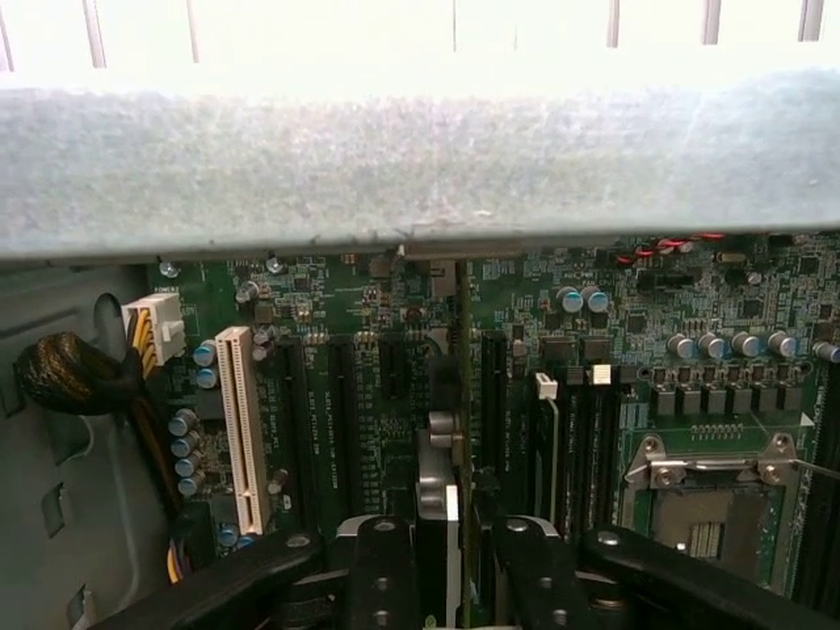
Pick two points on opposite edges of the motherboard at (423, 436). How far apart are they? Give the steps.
Physical span ≈ 27.2 cm
Endpoints: (172, 446), (821, 421)
Apparent span = √((821 − 172)² + (446 − 421)²) = 649 px
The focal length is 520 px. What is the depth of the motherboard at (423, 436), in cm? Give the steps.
Depth = focal length × physical span ÷ apparent span = 520 × 27.2 ÷ 649 = 21.8 cm
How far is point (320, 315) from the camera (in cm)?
20.5
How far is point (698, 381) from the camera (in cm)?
21.2
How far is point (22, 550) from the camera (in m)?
0.146
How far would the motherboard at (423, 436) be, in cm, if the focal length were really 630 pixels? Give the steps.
Depth = focal length × physical span ÷ apparent span = 630 × 27.2 ÷ 649 = 26.4 cm
